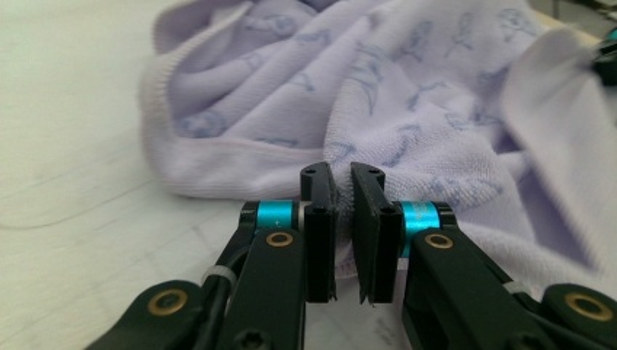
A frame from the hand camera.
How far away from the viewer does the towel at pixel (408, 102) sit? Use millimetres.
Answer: 167 millimetres
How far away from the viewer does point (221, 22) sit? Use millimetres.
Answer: 166 millimetres
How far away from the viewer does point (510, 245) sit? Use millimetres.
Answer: 101 millimetres
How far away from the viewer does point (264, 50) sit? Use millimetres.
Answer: 169 millimetres
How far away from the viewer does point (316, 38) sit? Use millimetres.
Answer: 168 millimetres
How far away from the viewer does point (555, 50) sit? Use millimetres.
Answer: 201 millimetres
